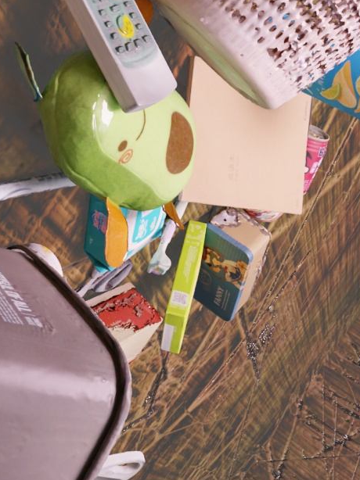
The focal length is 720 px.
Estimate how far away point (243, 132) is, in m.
0.792
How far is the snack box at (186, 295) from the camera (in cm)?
92.8
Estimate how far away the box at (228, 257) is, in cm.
102.4
